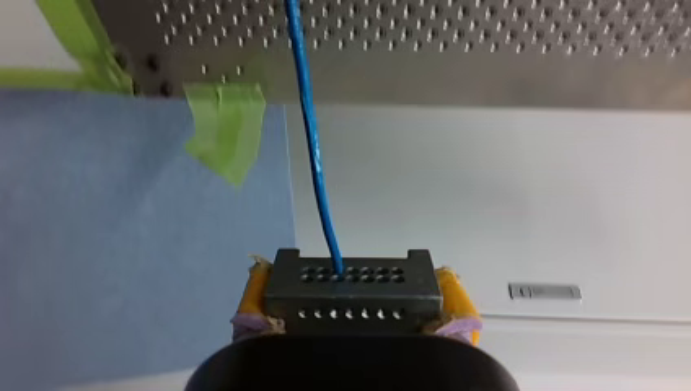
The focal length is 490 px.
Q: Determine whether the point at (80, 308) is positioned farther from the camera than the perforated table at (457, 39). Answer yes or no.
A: Yes.
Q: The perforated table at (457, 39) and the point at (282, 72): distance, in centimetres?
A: 14.6
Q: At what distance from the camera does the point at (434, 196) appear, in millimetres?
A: 861
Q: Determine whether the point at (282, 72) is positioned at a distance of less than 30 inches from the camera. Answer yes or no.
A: Yes.
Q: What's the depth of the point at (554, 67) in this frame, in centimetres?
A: 40.2
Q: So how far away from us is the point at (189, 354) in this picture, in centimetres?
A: 78.9
